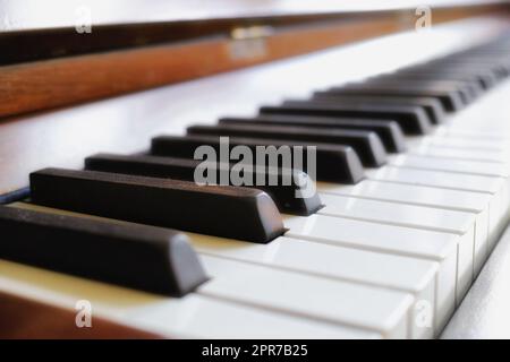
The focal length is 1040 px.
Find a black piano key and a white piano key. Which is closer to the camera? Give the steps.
Black piano key: at (160, 203), depth ≈ 36.0 cm
White piano key: at (236, 321), depth ≈ 28.9 cm
Depths: 28.9 < 36.0
Closer: white piano key
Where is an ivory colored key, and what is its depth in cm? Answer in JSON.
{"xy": [339, 267], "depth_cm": 32.2}
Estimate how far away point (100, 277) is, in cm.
31.7
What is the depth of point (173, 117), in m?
0.507
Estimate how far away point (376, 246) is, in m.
0.340
